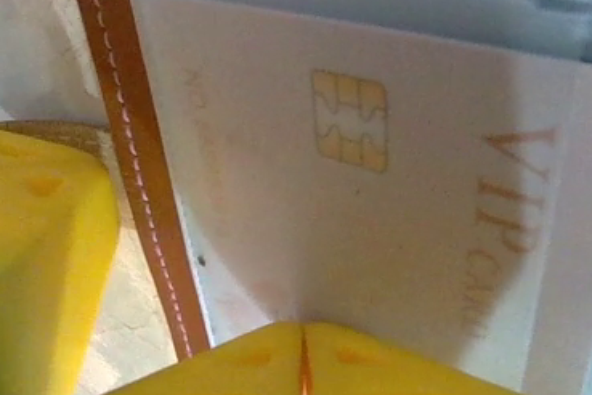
What is the distance that the fingertips are from the white credit card at (385, 182) in meters? Return JSON. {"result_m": 0.038}
